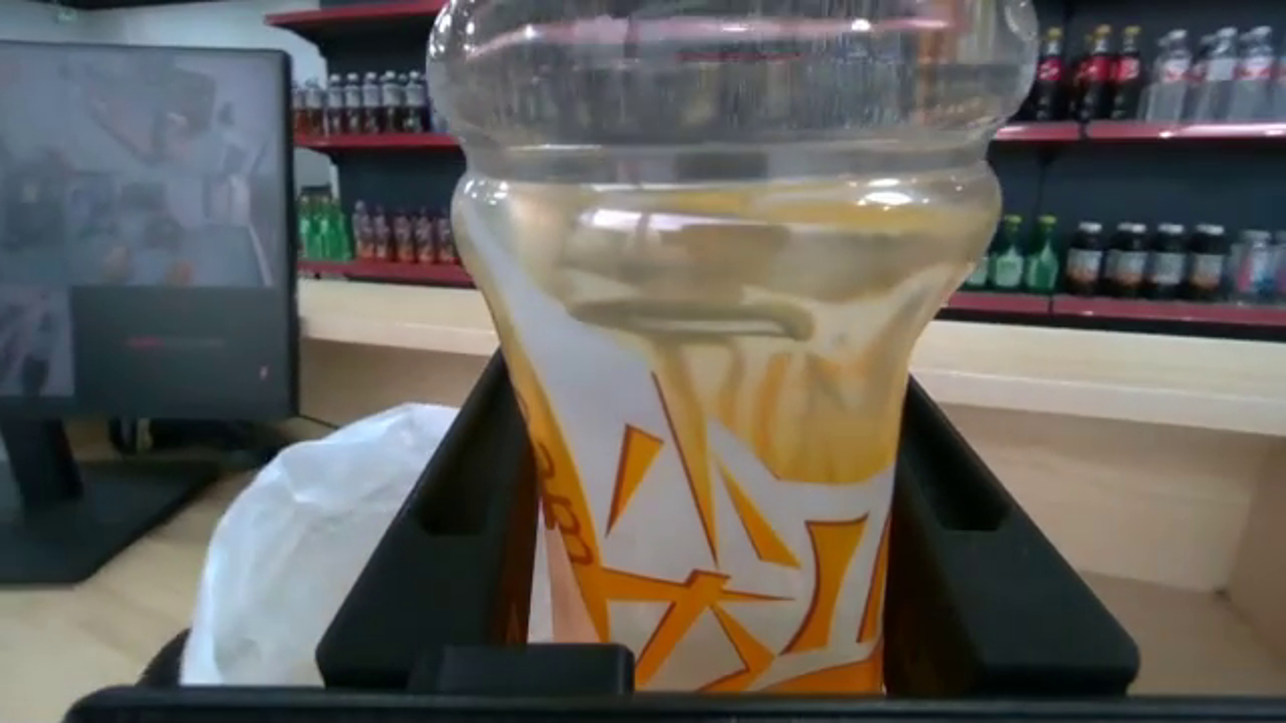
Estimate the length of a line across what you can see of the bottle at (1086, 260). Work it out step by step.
Real size ~ 18.1 cm
Opposite edges: (1086, 221), (1086, 296)
Size in the image = 296 - 221 = 75 px
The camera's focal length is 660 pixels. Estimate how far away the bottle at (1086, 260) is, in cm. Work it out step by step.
Distance from the camera = focal length * real size / size in the image = 660 * 18.1 / 75 = 159.3 cm
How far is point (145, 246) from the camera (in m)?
0.499
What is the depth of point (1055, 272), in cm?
161.4
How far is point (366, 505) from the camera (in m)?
0.358
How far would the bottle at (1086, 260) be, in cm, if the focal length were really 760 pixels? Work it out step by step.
Distance from the camera = focal length * real size / size in the image = 760 * 18.1 / 75 = 183.4 cm
